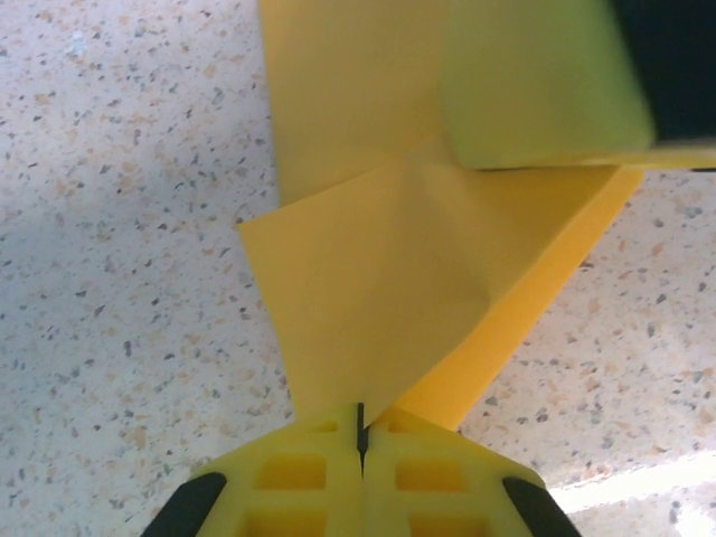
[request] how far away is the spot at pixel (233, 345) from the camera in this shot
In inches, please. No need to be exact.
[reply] The camera is 5 inches from the spot at pixel (233, 345).
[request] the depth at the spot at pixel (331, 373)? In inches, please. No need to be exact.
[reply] Somewhere near 4 inches.
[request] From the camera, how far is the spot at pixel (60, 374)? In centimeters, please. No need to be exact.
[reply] Roughly 12 centimeters from the viewpoint.
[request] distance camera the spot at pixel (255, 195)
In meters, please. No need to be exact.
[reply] 0.12 meters.
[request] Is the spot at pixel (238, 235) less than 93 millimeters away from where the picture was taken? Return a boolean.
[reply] false
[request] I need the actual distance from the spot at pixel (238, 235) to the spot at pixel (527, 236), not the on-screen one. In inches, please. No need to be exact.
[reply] That's roughly 3 inches.
